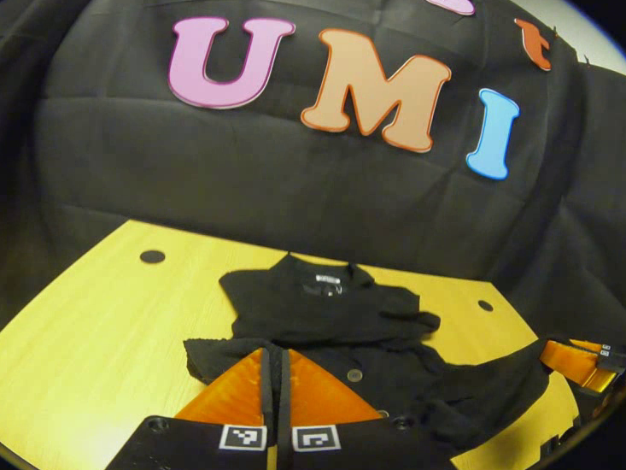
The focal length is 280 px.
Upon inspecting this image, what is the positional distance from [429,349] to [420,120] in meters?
0.561

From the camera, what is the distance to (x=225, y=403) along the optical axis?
79 mm

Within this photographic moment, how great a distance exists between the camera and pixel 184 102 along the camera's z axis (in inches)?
20.44

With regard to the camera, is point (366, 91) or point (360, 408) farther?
point (366, 91)

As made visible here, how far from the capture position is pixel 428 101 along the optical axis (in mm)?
550

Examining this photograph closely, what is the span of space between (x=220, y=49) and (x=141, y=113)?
26.8cm

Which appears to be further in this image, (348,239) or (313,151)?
(348,239)

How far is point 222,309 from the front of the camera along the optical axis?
1.228 ft

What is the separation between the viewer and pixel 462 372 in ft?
1.025

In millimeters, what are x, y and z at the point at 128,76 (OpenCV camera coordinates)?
(-458, -471, 457)

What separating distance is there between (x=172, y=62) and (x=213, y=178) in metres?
0.371

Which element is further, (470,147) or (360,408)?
(470,147)

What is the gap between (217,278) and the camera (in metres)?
0.442

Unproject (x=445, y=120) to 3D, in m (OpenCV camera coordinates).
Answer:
(0.348, -0.326, 0.574)

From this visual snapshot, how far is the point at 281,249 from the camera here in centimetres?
69.4

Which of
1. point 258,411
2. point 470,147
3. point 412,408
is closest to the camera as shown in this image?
point 258,411

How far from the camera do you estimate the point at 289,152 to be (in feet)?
1.938

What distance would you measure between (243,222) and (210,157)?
0.201m

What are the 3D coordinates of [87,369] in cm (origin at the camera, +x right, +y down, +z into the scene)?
(-25.7, 18.5, 19.4)

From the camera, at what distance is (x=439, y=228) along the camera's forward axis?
70.0 centimetres

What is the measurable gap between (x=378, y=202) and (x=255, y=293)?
40.5cm

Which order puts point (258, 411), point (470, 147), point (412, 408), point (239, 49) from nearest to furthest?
point (258, 411)
point (412, 408)
point (239, 49)
point (470, 147)

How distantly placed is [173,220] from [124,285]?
322mm
